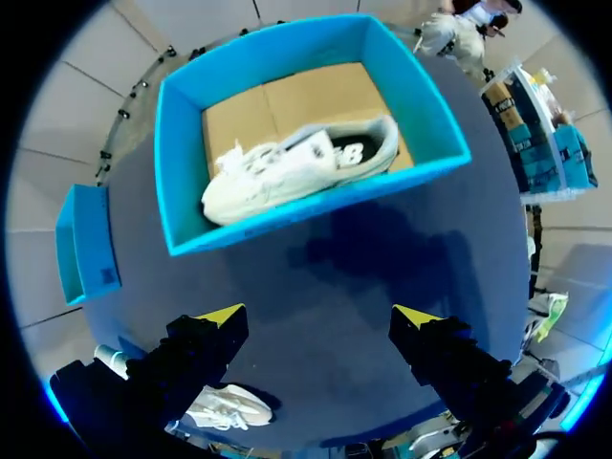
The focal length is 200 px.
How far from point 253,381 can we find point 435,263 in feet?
1.436

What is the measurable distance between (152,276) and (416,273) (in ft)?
1.795

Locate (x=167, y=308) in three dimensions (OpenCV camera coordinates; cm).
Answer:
(-33.8, 16.3, 33.2)

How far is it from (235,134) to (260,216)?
0.237 metres

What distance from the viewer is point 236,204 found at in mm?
248

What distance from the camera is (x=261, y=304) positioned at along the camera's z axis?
0.326 m

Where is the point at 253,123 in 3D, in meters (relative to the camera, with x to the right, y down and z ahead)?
(-0.120, -0.204, 0.314)

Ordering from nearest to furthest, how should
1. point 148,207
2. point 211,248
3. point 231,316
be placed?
point 231,316, point 211,248, point 148,207

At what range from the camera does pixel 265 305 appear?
1.068 ft

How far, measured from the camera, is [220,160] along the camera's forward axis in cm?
22.9

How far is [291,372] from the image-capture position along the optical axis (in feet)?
1.080

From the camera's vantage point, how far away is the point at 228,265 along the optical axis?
32.5 cm

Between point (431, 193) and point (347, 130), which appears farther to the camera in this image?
point (431, 193)

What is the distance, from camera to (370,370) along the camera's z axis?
32.6 cm

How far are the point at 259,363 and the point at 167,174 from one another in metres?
0.370

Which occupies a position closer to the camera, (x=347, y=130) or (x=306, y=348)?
(x=347, y=130)

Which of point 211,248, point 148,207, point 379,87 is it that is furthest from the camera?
point 148,207

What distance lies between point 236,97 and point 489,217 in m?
0.578

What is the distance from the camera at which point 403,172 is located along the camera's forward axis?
0.178 m

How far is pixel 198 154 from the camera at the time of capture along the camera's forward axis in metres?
0.292

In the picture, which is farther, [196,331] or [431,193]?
[431,193]

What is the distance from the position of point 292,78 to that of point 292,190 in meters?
0.270

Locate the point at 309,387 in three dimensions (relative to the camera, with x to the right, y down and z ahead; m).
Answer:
(-0.021, 0.317, 0.330)
